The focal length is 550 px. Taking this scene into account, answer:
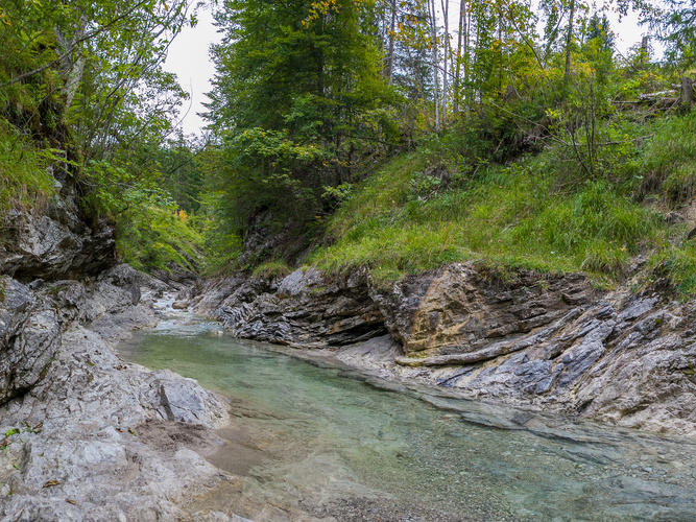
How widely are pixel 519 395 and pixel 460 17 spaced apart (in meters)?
15.5

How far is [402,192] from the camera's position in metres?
15.3

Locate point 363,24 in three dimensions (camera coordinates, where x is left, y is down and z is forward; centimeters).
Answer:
(-54, -769, 1787)

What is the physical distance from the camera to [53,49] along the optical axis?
7.46 metres

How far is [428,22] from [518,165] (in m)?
8.15

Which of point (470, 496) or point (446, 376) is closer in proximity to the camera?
point (470, 496)

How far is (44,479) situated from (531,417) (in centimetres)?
514

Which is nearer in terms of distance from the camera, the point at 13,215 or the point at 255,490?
the point at 255,490

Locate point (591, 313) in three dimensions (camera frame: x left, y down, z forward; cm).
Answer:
(-377, 81, 832)

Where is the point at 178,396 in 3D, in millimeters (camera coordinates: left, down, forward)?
(1927, 1552, 6407)

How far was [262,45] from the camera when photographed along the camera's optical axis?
1729 cm

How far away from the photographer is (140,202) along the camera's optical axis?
27.7ft

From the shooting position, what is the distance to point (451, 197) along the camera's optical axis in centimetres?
1359

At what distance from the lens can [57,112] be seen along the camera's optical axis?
7.70 meters

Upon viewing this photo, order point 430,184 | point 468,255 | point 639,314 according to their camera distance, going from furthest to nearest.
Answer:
point 430,184, point 468,255, point 639,314

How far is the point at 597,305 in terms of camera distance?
332 inches

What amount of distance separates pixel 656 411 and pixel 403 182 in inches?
420

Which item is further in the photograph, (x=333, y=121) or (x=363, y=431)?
(x=333, y=121)

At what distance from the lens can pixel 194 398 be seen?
648 cm

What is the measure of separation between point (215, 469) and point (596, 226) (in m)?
8.02

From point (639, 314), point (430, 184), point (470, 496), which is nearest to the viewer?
point (470, 496)

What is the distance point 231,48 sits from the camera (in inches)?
704

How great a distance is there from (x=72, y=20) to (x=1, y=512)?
544 centimetres
